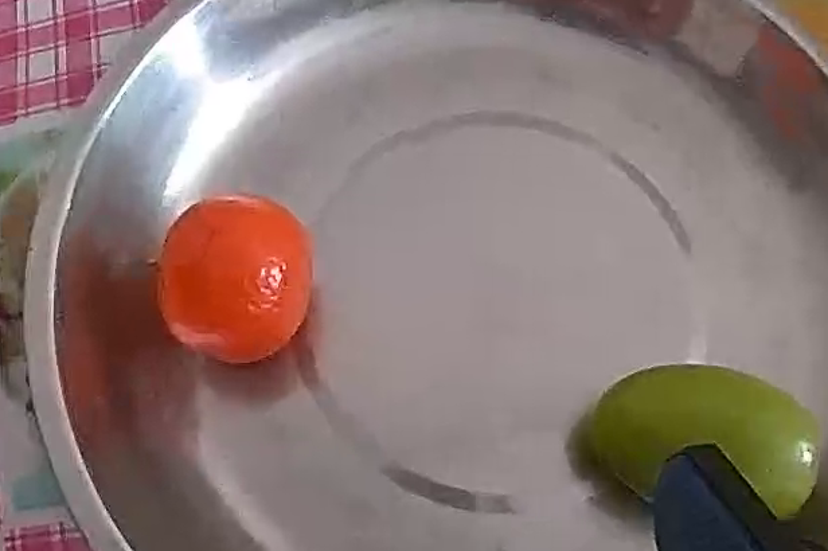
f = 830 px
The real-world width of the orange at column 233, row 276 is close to 36 millimeters.
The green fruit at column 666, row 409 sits 166 millimeters from the camera.
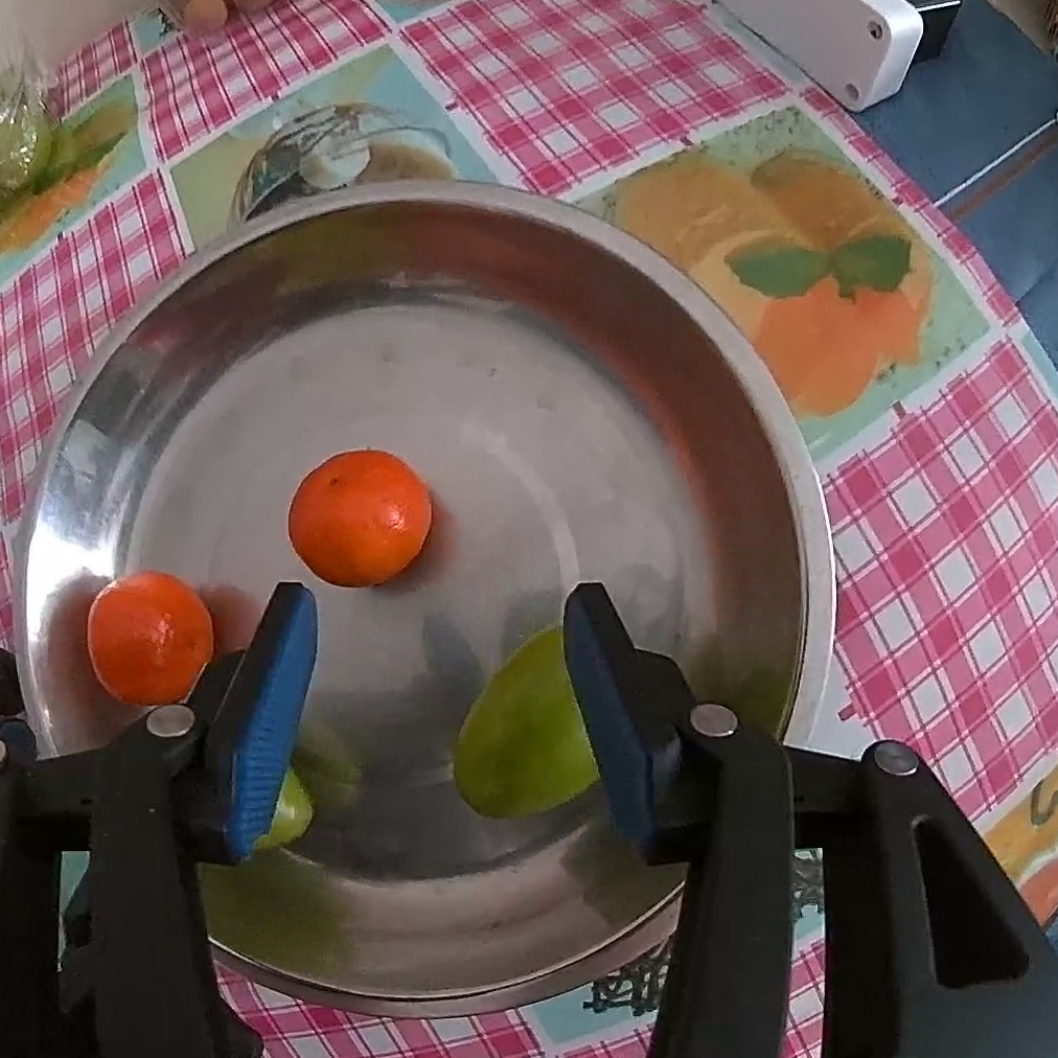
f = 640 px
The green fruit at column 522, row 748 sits 130 millimeters from the camera.
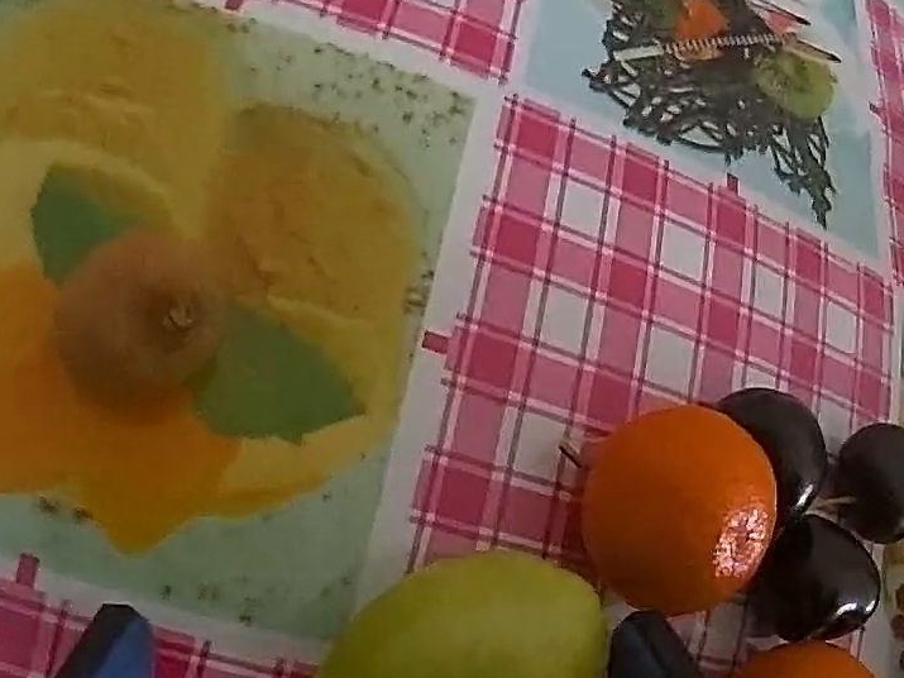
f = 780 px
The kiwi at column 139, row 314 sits 108 millimeters from the camera.
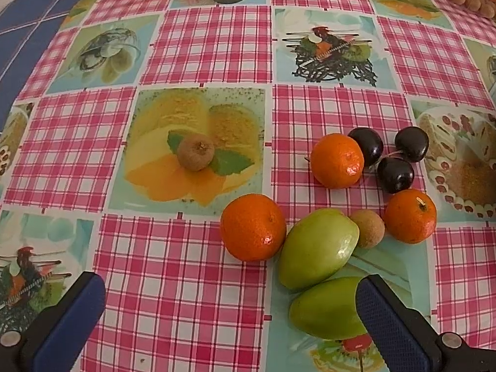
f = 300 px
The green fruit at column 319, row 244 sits 155 millimeters from the camera.
